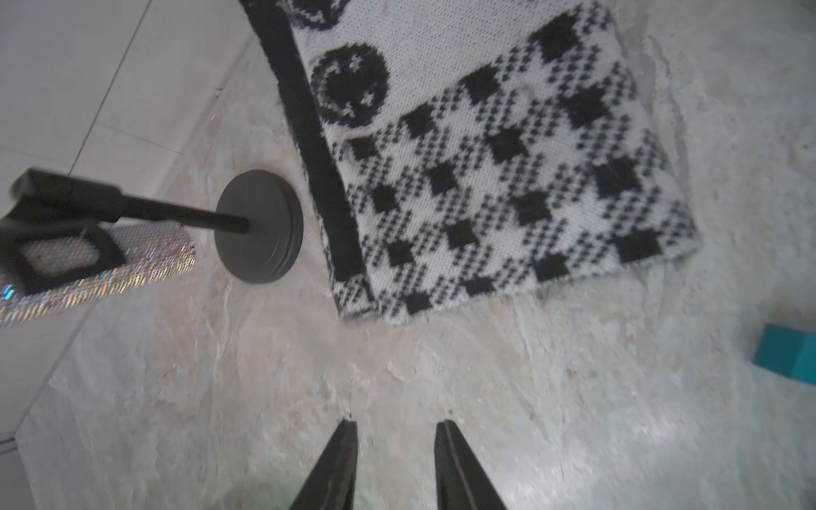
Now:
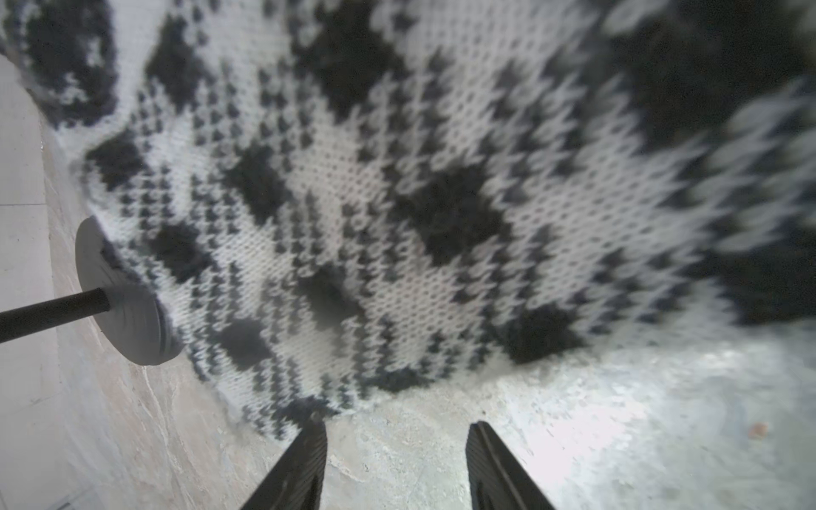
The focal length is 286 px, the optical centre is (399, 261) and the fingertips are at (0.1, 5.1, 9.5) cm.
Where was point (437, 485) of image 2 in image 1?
[464, 380]
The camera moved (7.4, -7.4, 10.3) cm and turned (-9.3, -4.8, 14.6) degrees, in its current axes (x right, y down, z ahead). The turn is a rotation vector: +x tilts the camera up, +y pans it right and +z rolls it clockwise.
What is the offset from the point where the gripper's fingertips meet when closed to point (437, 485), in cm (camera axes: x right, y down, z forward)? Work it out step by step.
Match in image 1: (464, 380)
Lens distortion: small
Corrected for the turn = (464, 380) rotated by (9.3, 4.8, -14.6) degrees = (508, 309)
Parallax in y = 309 − 485 = -176 px
Pixels from centre = 309 − 261 = 48 px
Depth = (focal length × move down − pixels from centre × move ahead) ÷ parallax = (286 × (-7.4) − 48 × 10.3) ÷ (-176) = (-2116.4 − 494.4) ÷ (-176) = -2610.8 ÷ (-176) = 14.8 cm
Right of the camera ≈ 2.0 cm
Down from the camera ≈ 10.8 cm
From the fingertips = (right, down, depth) − fingertips = (2.0, 10.8, 14.8) − (0.1, 5.1, 9.5) = (1.9, 5.7, 5.3) cm
Between the fingers? no
